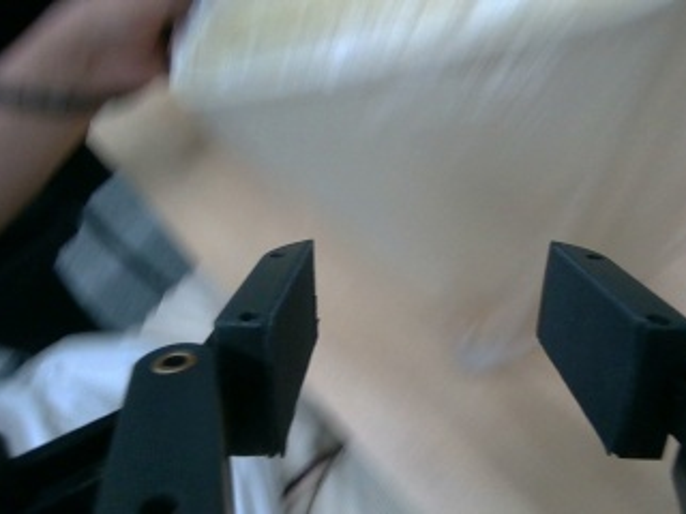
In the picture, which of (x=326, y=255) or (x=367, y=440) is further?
(x=326, y=255)

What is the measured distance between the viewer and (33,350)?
48.9cm

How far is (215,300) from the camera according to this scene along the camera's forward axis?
371mm

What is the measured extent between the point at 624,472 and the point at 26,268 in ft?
1.554

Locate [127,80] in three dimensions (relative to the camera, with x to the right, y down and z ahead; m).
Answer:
(-0.177, -0.147, 0.400)

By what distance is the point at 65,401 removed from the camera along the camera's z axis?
0.949 feet

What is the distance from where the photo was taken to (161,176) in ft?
1.343

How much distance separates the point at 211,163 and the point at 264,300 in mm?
330

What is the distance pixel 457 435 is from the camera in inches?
7.61

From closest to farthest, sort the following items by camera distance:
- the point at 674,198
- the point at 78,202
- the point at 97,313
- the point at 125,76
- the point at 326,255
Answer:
the point at 674,198 → the point at 326,255 → the point at 125,76 → the point at 78,202 → the point at 97,313

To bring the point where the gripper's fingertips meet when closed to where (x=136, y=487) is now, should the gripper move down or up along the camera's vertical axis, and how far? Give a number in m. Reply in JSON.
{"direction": "down", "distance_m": 0.018}

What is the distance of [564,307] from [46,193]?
0.489 meters

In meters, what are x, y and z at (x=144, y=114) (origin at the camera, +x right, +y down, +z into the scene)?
(-0.200, -0.145, 0.490)

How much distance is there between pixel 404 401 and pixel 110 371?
0.201 meters

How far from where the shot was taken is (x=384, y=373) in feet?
0.727

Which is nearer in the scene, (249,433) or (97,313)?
(249,433)

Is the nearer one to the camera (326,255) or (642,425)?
(642,425)

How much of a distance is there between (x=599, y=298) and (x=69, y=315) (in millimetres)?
531

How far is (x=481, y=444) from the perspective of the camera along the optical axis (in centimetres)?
18.8

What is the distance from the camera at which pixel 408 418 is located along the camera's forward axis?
0.674 ft

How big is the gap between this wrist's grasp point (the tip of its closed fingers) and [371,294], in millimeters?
137

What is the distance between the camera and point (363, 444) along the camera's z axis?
8.18 inches

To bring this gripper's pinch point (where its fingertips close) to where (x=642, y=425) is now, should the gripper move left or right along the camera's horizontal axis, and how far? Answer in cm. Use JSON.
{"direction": "right", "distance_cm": 2.7}

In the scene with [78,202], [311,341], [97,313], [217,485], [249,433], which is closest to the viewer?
[217,485]

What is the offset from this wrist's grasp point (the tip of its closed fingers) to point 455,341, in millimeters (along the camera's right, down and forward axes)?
(35, 33, 104)

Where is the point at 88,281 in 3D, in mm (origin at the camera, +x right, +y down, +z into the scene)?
(-782, 76, 1511)

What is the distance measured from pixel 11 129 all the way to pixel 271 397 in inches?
15.91
